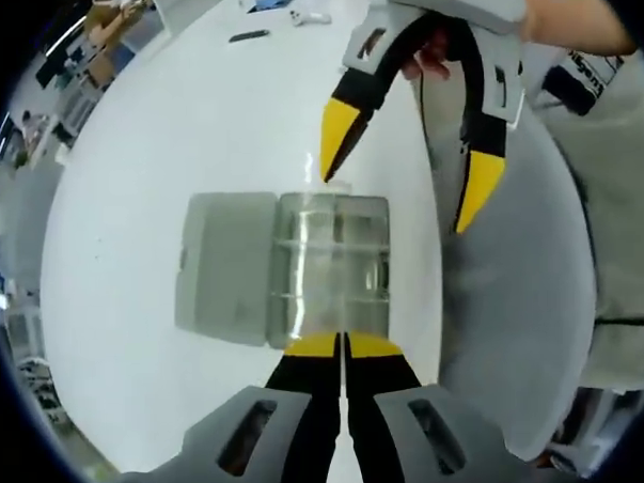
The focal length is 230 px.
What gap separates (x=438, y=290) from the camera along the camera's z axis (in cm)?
25.0

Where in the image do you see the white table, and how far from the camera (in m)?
(178,125), 0.334 m

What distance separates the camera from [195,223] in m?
0.252

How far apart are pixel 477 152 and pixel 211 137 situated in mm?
373

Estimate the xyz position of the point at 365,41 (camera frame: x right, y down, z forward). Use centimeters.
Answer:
(2.3, -11.7, 9.2)

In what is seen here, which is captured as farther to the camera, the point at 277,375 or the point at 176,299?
the point at 176,299

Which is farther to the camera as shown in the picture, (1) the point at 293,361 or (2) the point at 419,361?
(2) the point at 419,361

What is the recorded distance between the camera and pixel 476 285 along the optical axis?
9.74 inches

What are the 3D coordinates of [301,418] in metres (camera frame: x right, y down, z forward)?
(-0.007, 0.048, 0.048)

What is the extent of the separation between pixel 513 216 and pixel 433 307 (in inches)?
6.00

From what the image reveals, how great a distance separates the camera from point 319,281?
25.9 cm

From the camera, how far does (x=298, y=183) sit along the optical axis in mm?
290

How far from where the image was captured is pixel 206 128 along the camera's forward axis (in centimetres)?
32.4

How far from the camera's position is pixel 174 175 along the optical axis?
305 mm

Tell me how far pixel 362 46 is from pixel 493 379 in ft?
1.157

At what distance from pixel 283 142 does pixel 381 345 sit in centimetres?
30.0

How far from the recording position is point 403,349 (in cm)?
23.6

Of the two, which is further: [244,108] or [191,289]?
[244,108]
